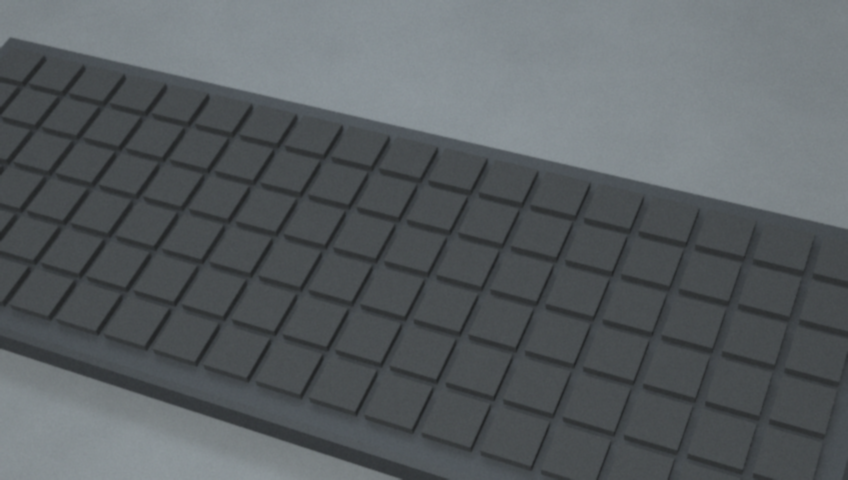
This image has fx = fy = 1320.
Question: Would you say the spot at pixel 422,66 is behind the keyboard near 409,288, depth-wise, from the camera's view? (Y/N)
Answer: Y.

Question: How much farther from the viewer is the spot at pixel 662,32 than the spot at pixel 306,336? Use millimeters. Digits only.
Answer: 98

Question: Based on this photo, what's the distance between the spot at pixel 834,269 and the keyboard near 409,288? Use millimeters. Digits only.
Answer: 135

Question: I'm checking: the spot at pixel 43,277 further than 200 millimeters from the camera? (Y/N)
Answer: Y.

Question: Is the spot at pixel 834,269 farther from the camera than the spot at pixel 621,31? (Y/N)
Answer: N.

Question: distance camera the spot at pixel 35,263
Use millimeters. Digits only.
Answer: 458

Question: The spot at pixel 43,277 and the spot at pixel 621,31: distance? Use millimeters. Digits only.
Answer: 241

